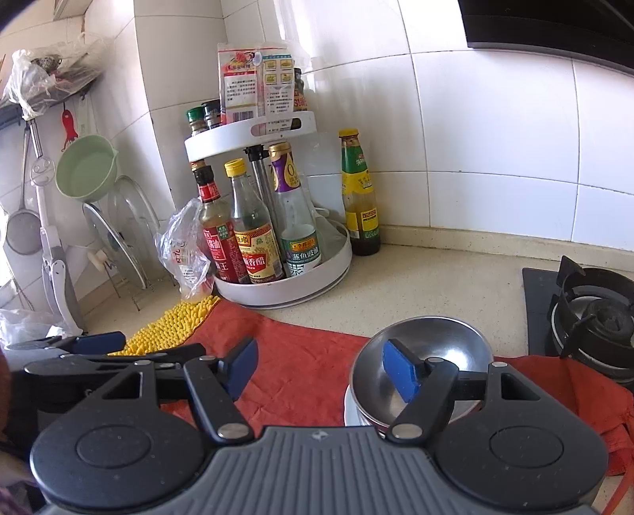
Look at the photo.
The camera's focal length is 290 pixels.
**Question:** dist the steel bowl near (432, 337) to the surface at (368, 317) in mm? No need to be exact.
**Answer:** 209 millimeters

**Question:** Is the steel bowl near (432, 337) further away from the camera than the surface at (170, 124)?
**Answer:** no

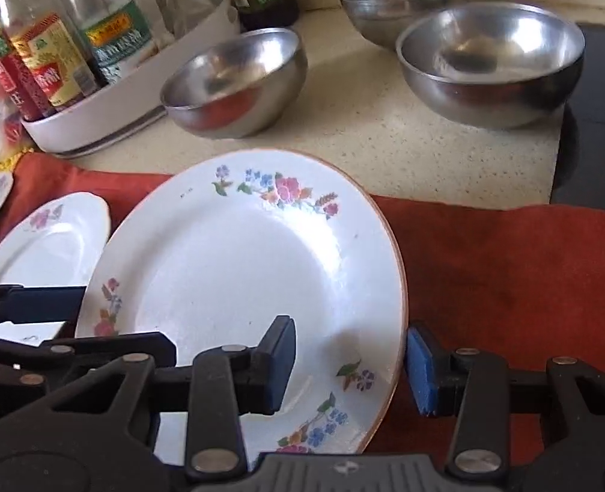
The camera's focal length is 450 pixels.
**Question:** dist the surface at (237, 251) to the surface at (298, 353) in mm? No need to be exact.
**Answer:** 56 millimeters

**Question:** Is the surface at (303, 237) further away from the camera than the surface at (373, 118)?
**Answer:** no

